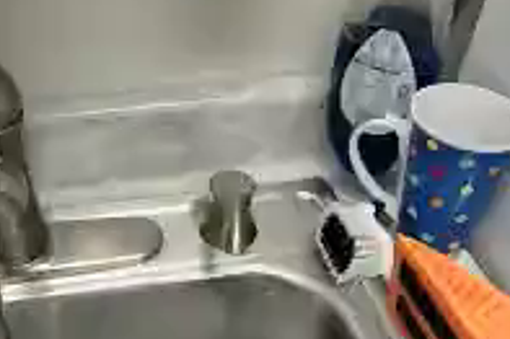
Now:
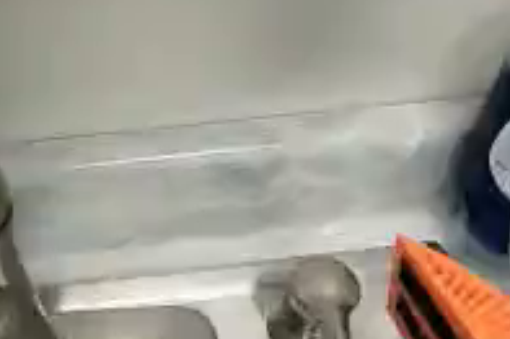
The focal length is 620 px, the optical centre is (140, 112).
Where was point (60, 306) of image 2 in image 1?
[51, 217]
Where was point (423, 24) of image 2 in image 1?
[287, 13]
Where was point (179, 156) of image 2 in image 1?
[132, 109]
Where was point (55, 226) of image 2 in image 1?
[46, 165]
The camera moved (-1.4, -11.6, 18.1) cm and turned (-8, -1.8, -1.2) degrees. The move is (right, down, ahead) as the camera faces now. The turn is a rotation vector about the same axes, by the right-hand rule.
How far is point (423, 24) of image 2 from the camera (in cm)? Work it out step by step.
Same point in image 1: (287, 13)
Lens distortion: small
Without the rotation = (287, 13) rotated by (8, 1.8, 1.2) degrees = (316, -76)
Parallax in x = 316 - 423 = -107 px
Pixels from centre = 316 - 140 = 176 px
Depth = (focal length * move right - pixels from centre * move ahead) / parallax = (620 * (-1.4) - 176 * 18.1) / (-107) = (-868 - 3185.6) / (-107) = -4053.6 / (-107) = 37.9 cm
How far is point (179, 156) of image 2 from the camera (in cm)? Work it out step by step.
Same point in image 1: (132, 109)
Lens distortion: small
Without the rotation = (132, 109) rotated by (8, 1.8, 1.2) degrees = (153, 22)
Parallax in y = 22 - 156 = -134 px
Pixels from centre = 22 - 112 = -90 px
Depth = (focal length * move down - pixels from centre * move ahead) / parallax = (620 * (-11.6) - (-90) * 18.1) / (-134) = (-7192 - (-1629)) / (-134) = -5563 / (-134) = 41.5 cm
